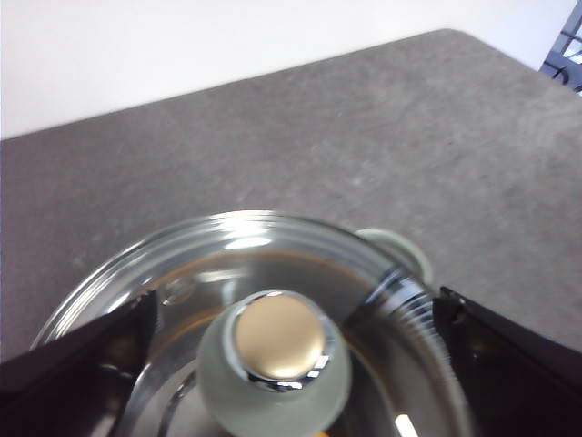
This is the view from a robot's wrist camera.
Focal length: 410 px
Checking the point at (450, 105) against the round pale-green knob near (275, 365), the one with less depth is the round pale-green knob near (275, 365).
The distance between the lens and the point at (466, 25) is 98.6 cm.
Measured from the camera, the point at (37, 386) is 7.8 cm away.
